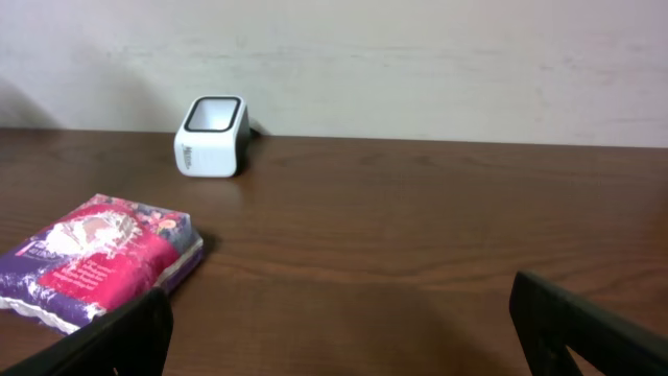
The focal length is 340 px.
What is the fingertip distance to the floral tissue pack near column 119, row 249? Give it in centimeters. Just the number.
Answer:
25.0
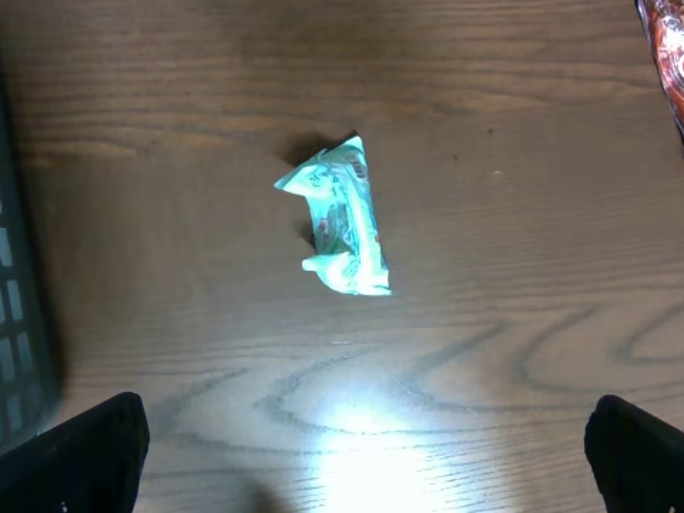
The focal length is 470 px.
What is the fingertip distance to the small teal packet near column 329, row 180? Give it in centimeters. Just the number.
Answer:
28.5
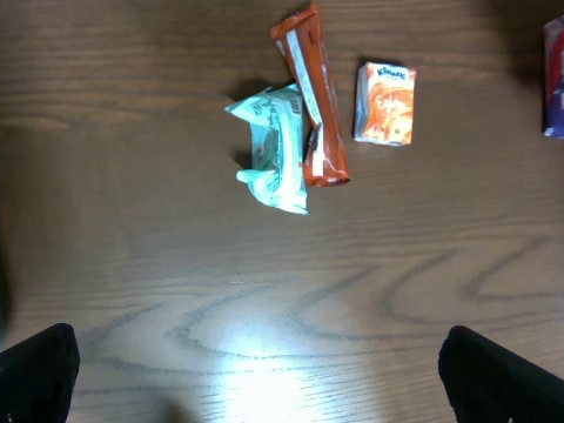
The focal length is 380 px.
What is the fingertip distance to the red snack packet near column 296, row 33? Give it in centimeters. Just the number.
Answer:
34.0
